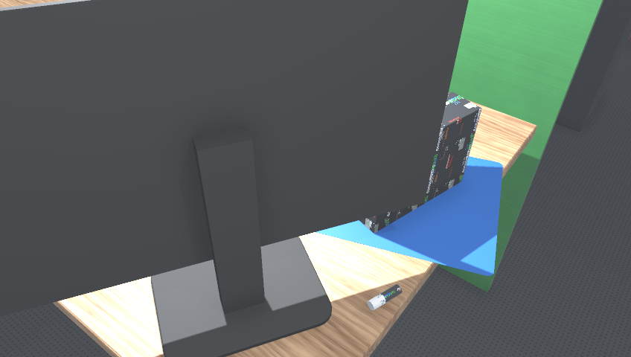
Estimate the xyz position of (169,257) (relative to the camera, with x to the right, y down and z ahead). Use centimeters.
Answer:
(-17.2, 9.3, 60.7)

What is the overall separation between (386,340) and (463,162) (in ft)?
2.416

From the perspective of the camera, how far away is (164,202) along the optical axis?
553mm

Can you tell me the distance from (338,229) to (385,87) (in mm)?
301

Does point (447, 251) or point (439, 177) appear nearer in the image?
point (447, 251)

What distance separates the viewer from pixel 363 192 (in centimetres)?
65.9

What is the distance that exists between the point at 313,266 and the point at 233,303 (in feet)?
0.428

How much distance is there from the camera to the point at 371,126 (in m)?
0.592

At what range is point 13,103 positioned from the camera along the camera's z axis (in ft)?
1.405

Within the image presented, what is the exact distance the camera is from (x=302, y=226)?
658mm

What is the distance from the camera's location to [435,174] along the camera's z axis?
32.10 inches

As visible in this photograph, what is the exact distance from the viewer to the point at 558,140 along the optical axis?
6.968 ft

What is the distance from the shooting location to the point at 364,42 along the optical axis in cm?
51.6

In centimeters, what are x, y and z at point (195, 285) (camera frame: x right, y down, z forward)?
(-16.4, 14.7, 70.4)

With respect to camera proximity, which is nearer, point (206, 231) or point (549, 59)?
point (206, 231)

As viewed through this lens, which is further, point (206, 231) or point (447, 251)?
point (447, 251)

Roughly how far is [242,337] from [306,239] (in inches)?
7.53
